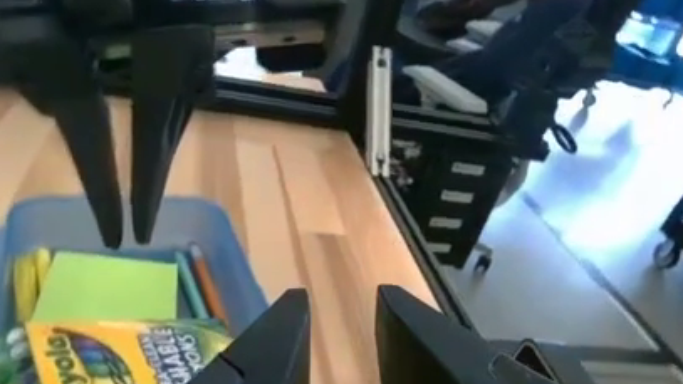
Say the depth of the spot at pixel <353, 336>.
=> That's 36 cm.
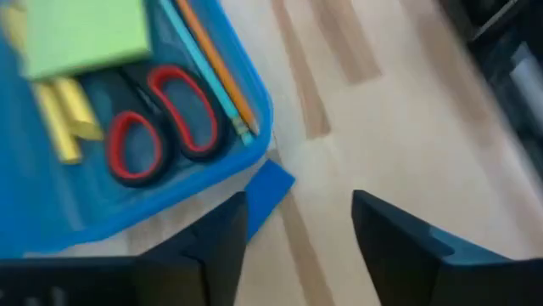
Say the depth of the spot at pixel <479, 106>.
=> That's 15 cm.
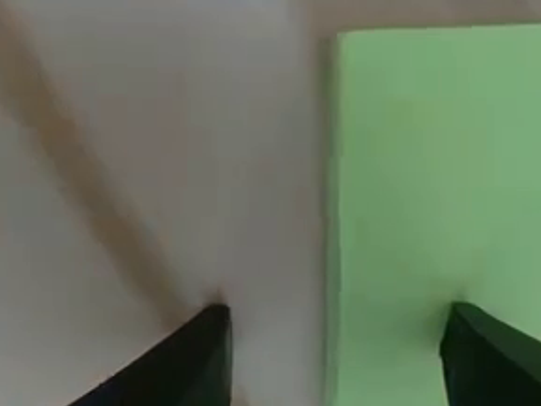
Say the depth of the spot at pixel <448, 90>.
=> That's 9 cm.
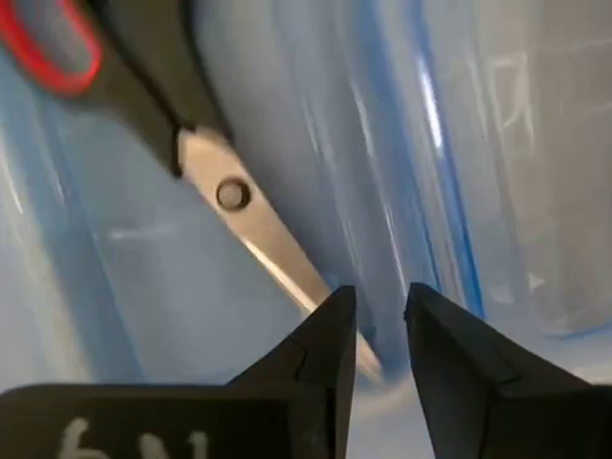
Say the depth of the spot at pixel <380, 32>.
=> That's 13 cm.
